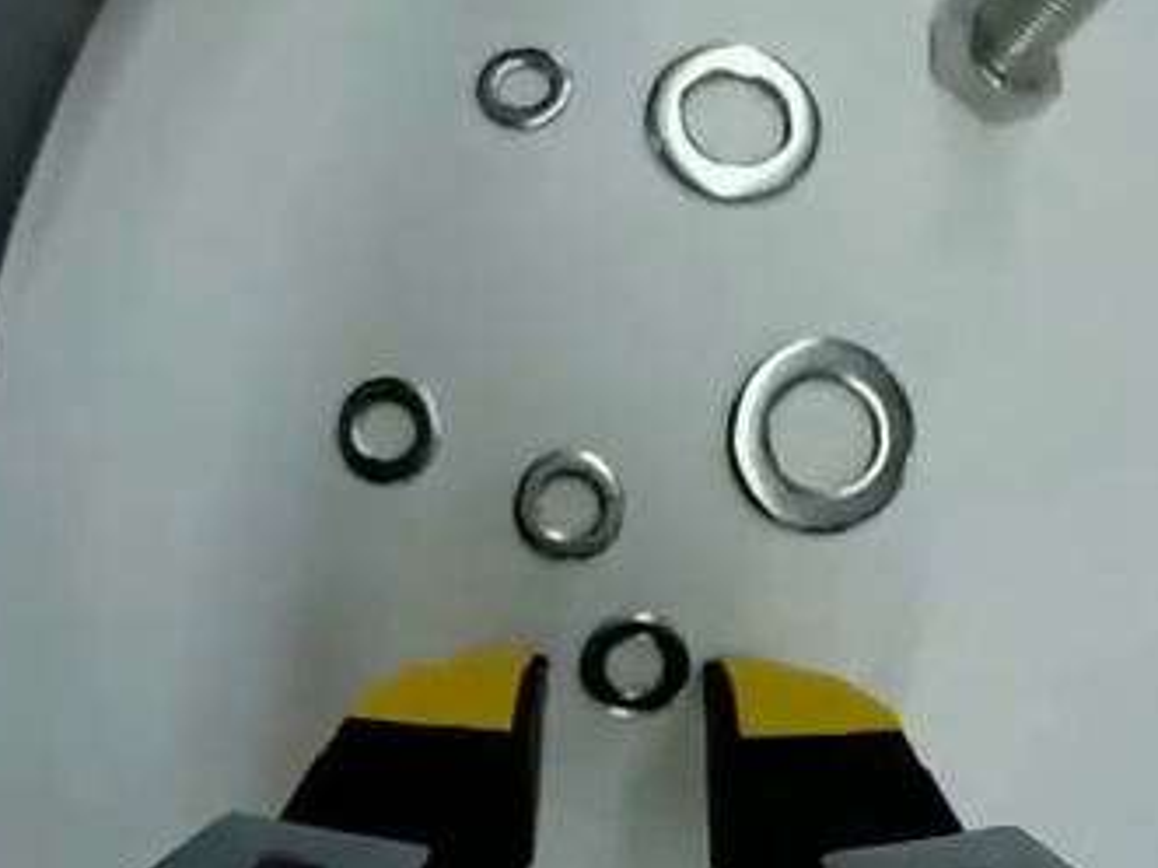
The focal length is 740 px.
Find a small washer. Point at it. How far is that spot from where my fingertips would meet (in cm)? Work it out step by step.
Where the fingertips would meet: at (616, 679), depth: about 12.5 cm
Small washer: at (572, 463), depth: about 13.1 cm
Forward = object depth - fingertip depth = 13.1 - 12.5 = 0.6 cm
Right of the fingertips: about -0.8 cm
Down from the fingertips: about -4.0 cm
Straight-line distance = sqrt(forward^2 + right^2 + down^2) = sqrt(0.6^2 + (-0.8)^2 + (-4.0)^2) = 4.1 cm
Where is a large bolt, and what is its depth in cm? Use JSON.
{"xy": [998, 40], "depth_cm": 13.2}
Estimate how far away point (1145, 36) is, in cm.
15.5
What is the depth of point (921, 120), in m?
0.147
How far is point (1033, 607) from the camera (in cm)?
12.5
